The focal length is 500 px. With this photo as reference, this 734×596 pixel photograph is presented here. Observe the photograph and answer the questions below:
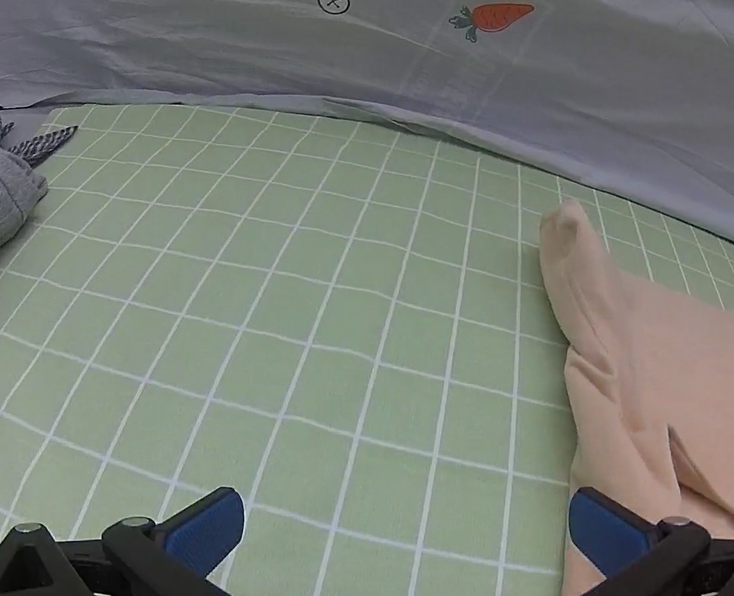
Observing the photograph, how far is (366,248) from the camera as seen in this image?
32.1 cm

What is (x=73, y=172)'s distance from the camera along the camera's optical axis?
1.195 ft

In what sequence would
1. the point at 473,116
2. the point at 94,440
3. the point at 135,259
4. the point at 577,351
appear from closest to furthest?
the point at 94,440 < the point at 577,351 < the point at 135,259 < the point at 473,116

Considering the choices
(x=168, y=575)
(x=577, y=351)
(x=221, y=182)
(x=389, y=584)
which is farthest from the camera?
(x=221, y=182)

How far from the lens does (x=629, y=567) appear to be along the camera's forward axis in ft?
0.22

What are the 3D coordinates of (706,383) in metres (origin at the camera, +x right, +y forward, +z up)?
(0.223, 0.267, -0.049)

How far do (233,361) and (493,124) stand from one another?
0.34 metres

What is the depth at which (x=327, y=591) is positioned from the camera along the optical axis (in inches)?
6.86

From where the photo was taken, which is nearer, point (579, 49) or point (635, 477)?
point (635, 477)

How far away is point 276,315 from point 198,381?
2.31 inches

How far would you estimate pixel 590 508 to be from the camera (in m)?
0.11

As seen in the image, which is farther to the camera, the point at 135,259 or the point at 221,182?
the point at 221,182

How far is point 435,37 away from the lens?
0.40 m

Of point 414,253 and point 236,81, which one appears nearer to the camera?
point 414,253

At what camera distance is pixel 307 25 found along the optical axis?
0.41 metres

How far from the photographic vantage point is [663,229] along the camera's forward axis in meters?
0.41

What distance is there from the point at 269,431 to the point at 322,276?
0.11m

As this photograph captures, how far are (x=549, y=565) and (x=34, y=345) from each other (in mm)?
301

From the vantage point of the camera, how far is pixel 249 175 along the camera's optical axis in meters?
0.37

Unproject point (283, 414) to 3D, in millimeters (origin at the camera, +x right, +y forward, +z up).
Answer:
(-41, 231, -55)

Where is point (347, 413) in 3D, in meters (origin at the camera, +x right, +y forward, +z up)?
(-0.010, 0.235, -0.056)

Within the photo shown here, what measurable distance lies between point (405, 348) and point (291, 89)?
0.32 meters

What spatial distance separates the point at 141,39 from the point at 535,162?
418 millimetres
